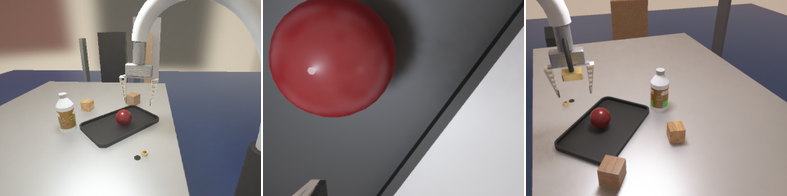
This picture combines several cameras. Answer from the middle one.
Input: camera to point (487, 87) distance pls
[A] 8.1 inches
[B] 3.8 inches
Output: A
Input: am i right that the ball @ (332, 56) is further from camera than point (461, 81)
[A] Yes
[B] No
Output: B
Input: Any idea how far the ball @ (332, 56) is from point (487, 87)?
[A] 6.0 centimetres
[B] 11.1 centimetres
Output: B
